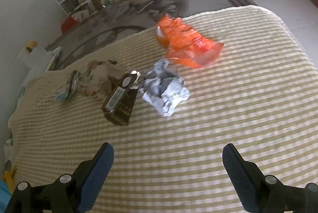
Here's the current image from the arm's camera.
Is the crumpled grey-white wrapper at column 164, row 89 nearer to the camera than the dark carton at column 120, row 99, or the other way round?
The crumpled grey-white wrapper.
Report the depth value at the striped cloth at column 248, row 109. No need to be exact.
~0.19 m.
